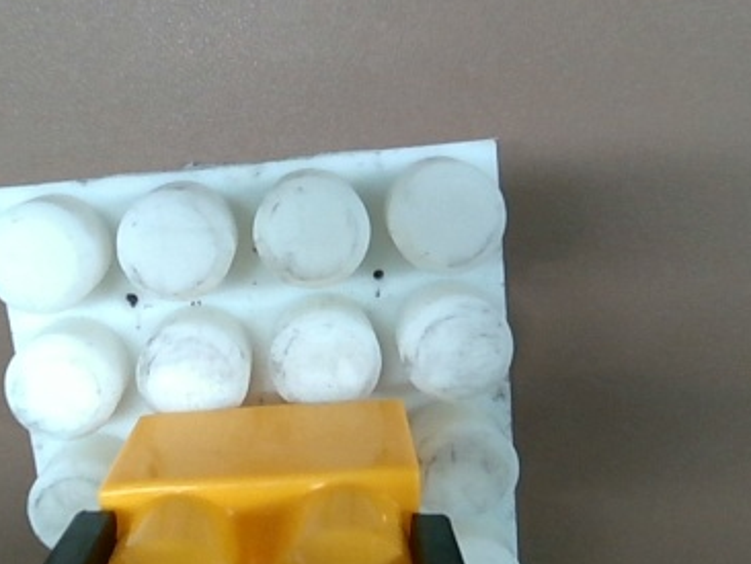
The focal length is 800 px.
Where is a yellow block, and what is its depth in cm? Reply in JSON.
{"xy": [267, 509], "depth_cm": 15.1}
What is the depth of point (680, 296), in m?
0.213
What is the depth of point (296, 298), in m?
0.202
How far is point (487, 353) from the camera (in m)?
0.195
